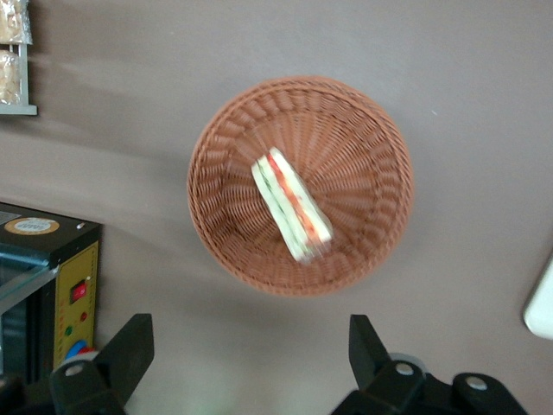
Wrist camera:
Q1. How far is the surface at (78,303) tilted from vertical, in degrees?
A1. 1°

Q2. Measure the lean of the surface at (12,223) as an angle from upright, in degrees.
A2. 0°

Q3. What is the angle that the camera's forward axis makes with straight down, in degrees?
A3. 15°

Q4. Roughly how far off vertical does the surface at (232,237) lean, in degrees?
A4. 31°

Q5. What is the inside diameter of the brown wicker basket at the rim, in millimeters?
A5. 275 mm

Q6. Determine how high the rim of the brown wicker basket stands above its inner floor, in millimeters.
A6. 41 mm

